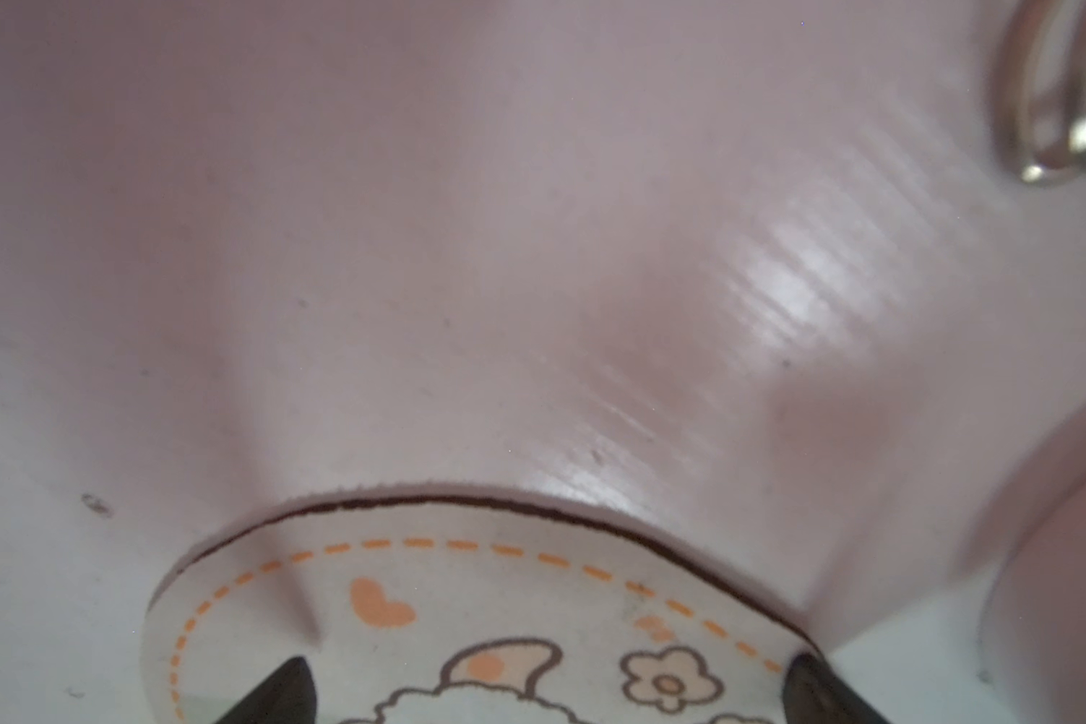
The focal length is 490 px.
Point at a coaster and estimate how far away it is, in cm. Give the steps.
Position in the image: (550, 686)
Endpoints: (142, 669), (783, 669)
Size in the image = 783 - 142 = 641 px
Real size ≈ 14.7 cm
Distance = focal length · real size / size in the image = 490 · 14.7 / 641 = 11.2 cm
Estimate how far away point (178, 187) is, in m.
0.06
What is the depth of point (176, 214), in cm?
6.4
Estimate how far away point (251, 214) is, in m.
0.06
